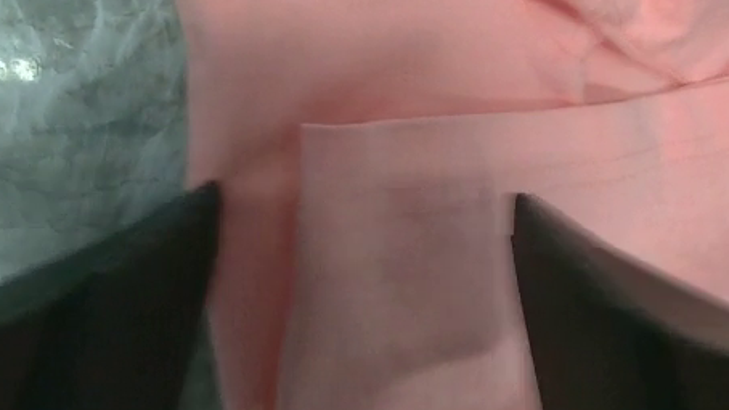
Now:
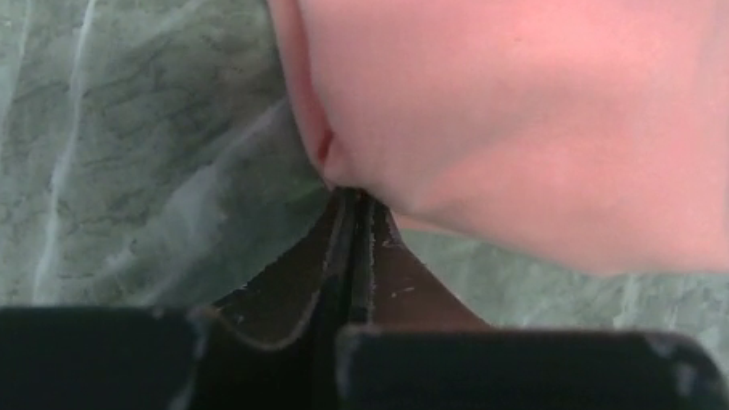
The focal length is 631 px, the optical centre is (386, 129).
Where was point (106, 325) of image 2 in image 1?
on the gripper
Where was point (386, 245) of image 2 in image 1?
on the gripper
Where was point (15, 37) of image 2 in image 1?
out of view
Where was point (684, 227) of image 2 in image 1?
out of view
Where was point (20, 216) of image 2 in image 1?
out of view
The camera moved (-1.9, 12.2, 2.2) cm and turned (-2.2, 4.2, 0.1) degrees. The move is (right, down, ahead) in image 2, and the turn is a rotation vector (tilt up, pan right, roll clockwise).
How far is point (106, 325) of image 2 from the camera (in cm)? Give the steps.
Match in image 1: it moves with the camera, so can't triangulate
Depth by eye ≈ 3.4 cm
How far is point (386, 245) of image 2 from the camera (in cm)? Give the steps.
Match in image 1: it moves with the camera, so can't triangulate
Depth by eye ≈ 10.7 cm
